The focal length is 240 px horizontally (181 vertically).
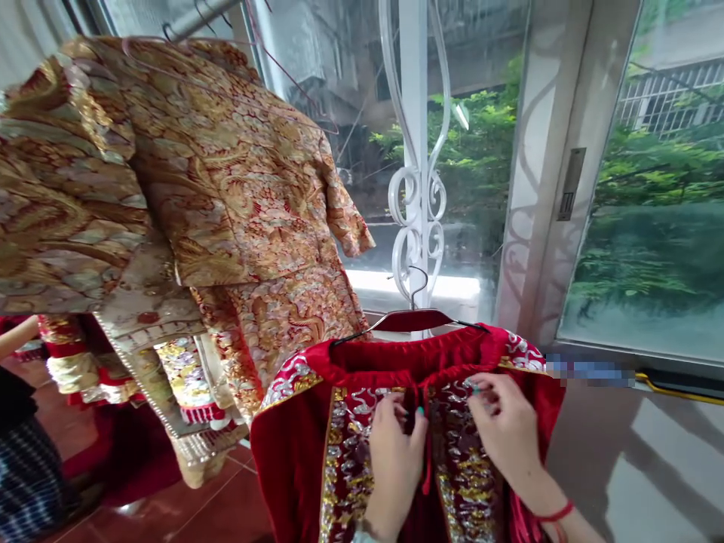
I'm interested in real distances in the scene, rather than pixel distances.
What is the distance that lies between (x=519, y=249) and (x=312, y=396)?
23.64 inches

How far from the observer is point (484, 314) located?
69.9 centimetres

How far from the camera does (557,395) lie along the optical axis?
1.248ft

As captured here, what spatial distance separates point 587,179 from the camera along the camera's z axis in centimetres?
43.6

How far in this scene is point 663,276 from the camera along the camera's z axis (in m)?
1.618

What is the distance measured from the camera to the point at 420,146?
313 mm

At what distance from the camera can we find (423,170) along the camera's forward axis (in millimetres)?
330

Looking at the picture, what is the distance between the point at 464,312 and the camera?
2.446ft

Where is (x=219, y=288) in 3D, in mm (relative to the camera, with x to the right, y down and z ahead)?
(-251, 39, 467)

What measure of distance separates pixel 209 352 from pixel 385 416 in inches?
16.56

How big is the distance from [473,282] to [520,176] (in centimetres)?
87.4

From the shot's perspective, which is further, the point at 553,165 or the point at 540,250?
the point at 540,250

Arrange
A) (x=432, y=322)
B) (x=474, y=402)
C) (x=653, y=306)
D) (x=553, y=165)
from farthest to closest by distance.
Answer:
(x=653, y=306) > (x=553, y=165) > (x=432, y=322) > (x=474, y=402)

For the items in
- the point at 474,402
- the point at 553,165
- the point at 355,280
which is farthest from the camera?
the point at 355,280

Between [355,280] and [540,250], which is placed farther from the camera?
[355,280]

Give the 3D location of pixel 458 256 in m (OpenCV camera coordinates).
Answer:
(0.275, -0.058, 0.654)

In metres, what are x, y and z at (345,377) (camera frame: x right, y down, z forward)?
(-0.022, 0.203, 0.356)

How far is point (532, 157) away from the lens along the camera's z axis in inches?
18.24

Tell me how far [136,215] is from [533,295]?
2.686 ft

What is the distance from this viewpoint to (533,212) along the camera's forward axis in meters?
0.510

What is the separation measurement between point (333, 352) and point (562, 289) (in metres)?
0.582

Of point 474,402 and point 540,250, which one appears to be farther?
point 540,250

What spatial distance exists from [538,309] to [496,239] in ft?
0.914
